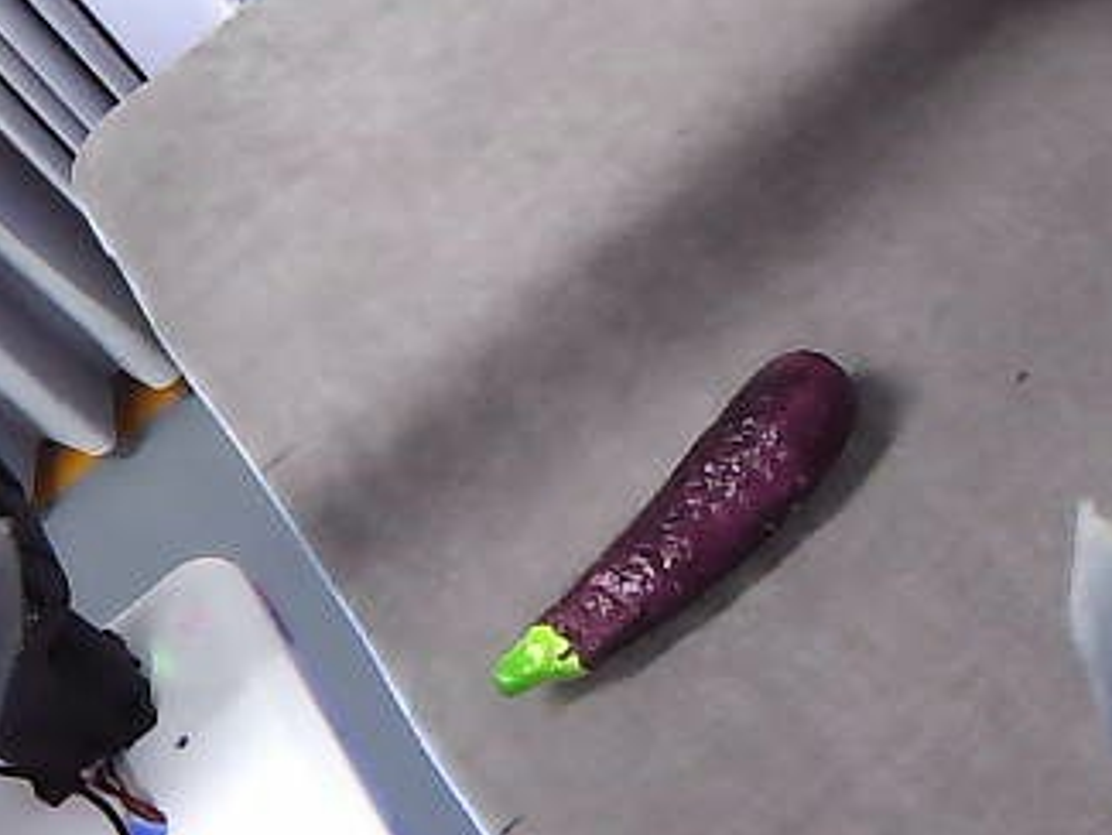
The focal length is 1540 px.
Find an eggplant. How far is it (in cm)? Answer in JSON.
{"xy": [686, 511], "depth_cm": 55.5}
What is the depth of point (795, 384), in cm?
56.3
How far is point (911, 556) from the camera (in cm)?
54.6
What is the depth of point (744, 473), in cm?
55.3
